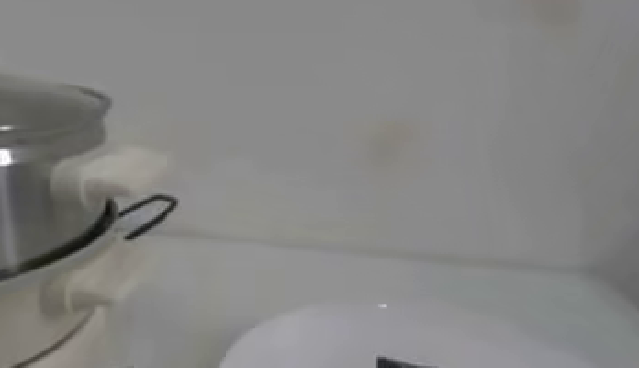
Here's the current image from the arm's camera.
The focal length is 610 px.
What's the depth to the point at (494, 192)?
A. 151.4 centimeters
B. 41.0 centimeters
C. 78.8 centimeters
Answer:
C. 78.8 centimeters
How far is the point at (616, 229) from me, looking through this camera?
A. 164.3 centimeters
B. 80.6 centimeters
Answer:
B. 80.6 centimeters
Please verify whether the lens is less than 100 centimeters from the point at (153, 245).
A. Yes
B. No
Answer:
A. Yes
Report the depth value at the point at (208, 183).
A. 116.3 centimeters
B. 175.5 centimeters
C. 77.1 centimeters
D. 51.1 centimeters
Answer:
C. 77.1 centimeters
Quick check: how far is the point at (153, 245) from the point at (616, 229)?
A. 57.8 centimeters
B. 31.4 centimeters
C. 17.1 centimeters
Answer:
A. 57.8 centimeters
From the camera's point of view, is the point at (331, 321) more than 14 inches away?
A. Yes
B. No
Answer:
A. Yes
